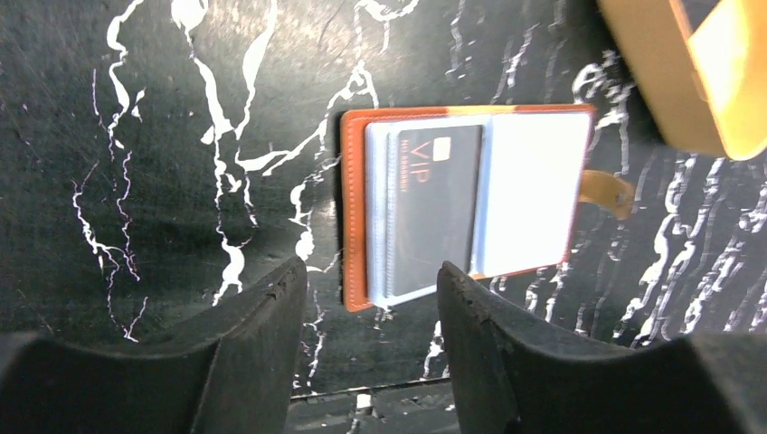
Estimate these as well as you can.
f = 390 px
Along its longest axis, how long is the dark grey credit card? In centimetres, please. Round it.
8 cm

